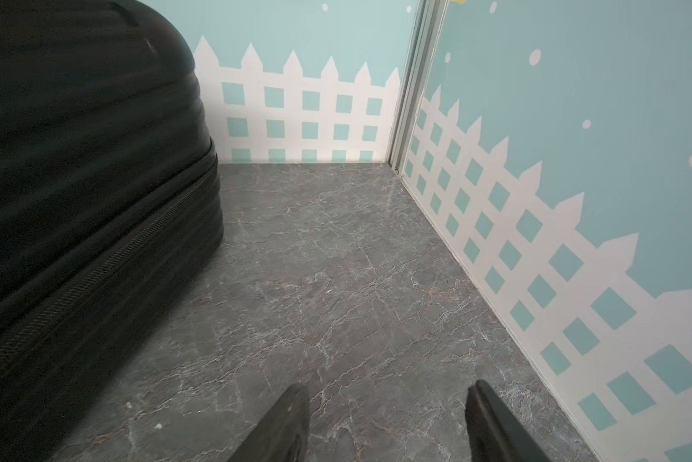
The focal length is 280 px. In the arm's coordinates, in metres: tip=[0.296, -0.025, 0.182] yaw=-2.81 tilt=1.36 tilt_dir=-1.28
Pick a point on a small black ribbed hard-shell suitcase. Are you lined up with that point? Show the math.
Small black ribbed hard-shell suitcase: pixel (107, 220)
Where the gripper would land if lowered straight down: below the image
Error right in the image: about -0.187 m
Error up in the image: about 0.115 m
Image right, in the arm's axes = (cos(yaw), sin(yaw)) = (cos(-2.81), sin(-2.81)) = (-0.946, -0.326)
Image up, in the arm's axes = (-sin(yaw), cos(yaw)) = (0.326, -0.946)
Move = error right * image right + error up * image up = -0.187 * (-0.946, -0.326) + 0.115 * (0.326, -0.946) = (0.214, -0.048) m
Goal = tip + move = (0.296, -0.025) + (0.214, -0.048) = (0.510, -0.073) m
Distance to move = sqrt(0.214^2 + (-0.048)^2) = 0.219 m
Lined up (within 0.02 m)? 0.219 >= 0.02, so no
